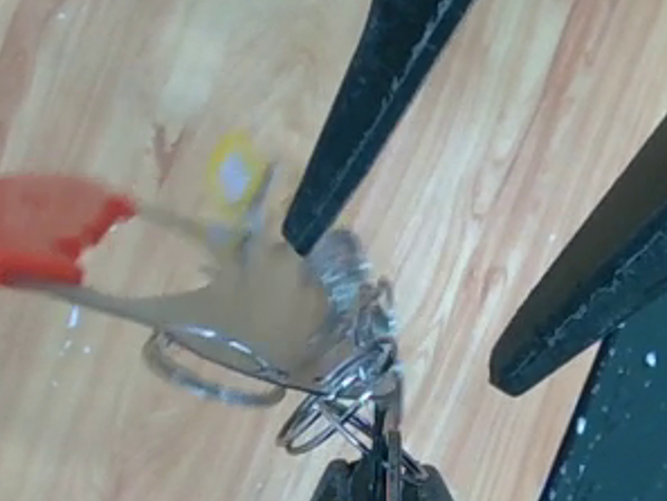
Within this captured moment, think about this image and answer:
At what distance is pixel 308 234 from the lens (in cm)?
14.7

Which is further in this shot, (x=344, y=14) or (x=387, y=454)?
(x=344, y=14)

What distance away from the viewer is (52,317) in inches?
15.26

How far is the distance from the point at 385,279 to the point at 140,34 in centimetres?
13.7

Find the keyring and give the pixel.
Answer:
(236, 302)

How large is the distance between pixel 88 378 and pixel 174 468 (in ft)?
0.162

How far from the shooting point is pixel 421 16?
4.83 inches

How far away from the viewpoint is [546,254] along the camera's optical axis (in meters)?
0.422

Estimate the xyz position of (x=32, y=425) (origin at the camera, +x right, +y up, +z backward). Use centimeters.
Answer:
(-11.8, -6.9, -38.4)

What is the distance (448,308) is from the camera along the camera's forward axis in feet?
1.359

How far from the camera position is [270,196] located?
1.322 ft

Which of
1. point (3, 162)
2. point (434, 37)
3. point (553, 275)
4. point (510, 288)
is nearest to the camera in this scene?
point (434, 37)

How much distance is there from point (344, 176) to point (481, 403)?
29.3 centimetres

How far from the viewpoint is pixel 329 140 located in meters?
0.136

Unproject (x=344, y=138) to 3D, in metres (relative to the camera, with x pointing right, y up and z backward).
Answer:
(0.002, 0.015, -0.135)

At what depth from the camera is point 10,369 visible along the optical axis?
38.4 cm

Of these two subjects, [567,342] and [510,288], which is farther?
[510,288]

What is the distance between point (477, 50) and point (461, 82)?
15 millimetres
